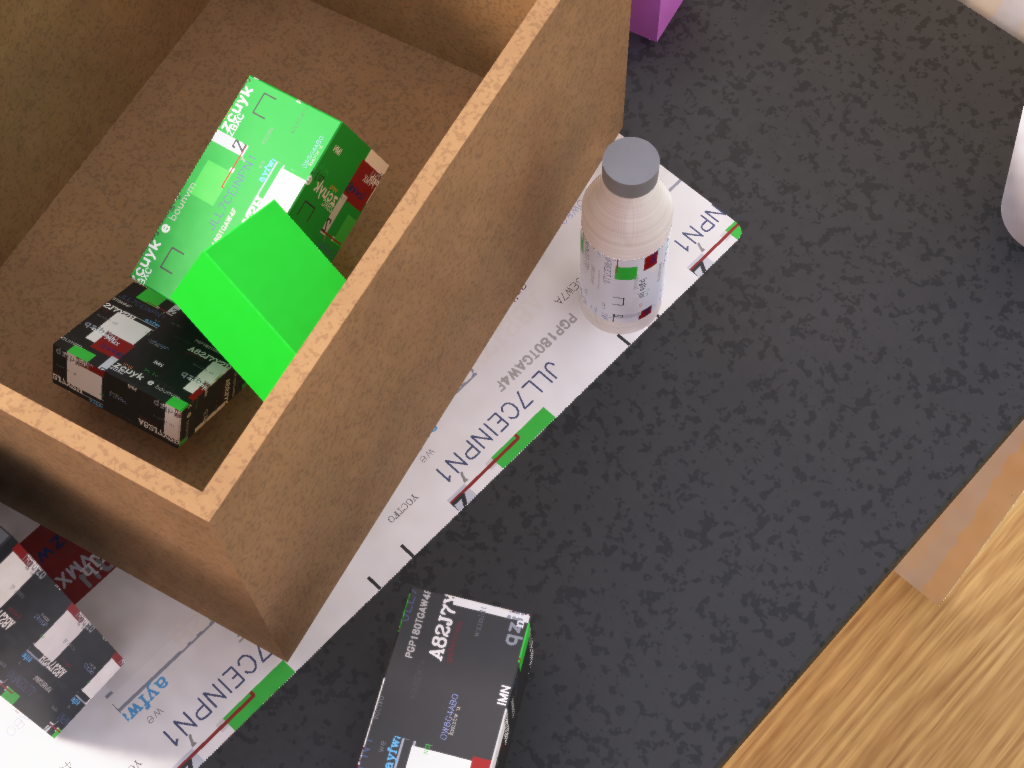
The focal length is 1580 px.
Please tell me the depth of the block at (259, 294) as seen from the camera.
Estimated at 780 mm.
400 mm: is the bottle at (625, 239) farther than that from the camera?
yep
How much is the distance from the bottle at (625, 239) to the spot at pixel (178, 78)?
Close to 355 mm.
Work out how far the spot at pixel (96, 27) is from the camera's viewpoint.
I'd say 955 mm.
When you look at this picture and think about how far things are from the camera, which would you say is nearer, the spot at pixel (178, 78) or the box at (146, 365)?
It's the box at (146, 365).
